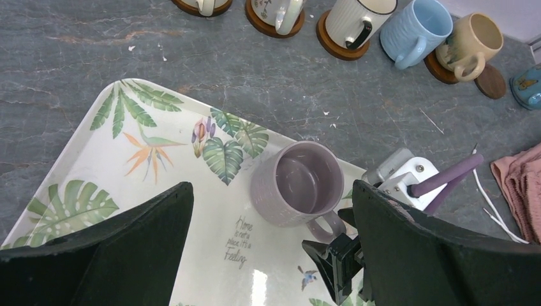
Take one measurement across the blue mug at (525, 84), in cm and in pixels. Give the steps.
Real span ≈ 8.1 cm
Endpoints: (525, 71), (525, 107)
Apparent span = 107 - 71 = 36 px
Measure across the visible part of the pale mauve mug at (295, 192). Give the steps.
Real span ≈ 12.1 cm
Endpoints: (251, 194), (342, 191)
Apparent span = √((342 - 251)² + (194 - 191)²) = 91 px
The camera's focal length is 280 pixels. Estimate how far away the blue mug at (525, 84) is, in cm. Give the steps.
Distance from the camera = focal length · real span / apparent span = 280 · 8.1 / 36 = 63.0 cm
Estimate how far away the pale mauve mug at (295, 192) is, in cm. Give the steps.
Distance from the camera = focal length · real span / apparent span = 280 · 12.1 / 91 = 37.2 cm
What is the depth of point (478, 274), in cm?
5.7
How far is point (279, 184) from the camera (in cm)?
38.1
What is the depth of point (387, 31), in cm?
53.1
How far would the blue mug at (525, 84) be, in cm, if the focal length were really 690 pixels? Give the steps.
Distance from the camera = focal length · real span / apparent span = 690 · 8.1 / 36 = 155.2 cm
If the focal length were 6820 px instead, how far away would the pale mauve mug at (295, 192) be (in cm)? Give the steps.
Distance from the camera = focal length · real span / apparent span = 6820 · 12.1 / 91 = 906.8 cm
